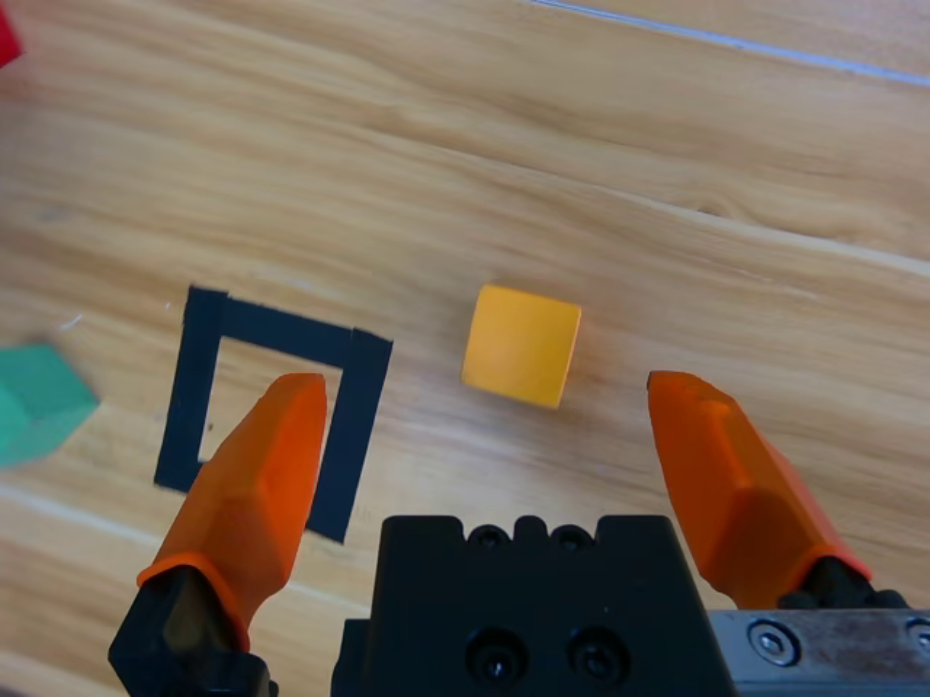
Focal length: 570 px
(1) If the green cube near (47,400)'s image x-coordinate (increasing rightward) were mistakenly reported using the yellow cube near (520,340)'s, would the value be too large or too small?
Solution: too large
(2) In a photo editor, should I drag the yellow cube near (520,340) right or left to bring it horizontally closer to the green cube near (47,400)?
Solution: left
